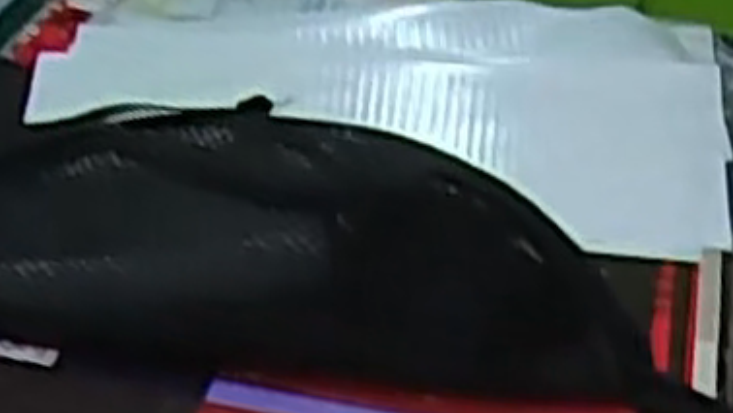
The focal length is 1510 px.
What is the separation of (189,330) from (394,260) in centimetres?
8.5

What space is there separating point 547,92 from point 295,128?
0.137 m

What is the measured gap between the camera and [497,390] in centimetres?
57.3

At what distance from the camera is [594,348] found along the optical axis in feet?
1.886

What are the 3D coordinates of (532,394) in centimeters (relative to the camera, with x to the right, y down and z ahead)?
(6.3, 7.2, 57.0)

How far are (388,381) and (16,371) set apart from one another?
14.4 centimetres

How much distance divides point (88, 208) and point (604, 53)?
0.270 m

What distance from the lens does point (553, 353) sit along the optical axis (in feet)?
1.886

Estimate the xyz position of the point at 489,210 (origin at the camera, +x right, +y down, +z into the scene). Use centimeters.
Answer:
(5.0, 0.2, 60.9)

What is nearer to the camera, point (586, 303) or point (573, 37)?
point (586, 303)

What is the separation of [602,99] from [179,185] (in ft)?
0.728

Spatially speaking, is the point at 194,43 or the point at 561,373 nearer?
the point at 561,373

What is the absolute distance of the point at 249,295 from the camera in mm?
590

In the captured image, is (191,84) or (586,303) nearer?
(586,303)

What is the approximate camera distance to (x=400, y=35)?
0.754 m

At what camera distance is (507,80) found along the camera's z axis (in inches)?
28.54

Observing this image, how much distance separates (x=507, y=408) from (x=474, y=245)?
0.219 ft

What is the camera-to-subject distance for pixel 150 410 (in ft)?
1.867

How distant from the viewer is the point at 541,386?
1.874ft

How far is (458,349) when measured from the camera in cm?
57.5

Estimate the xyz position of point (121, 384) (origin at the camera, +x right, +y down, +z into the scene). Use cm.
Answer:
(-9.5, 6.9, 58.3)
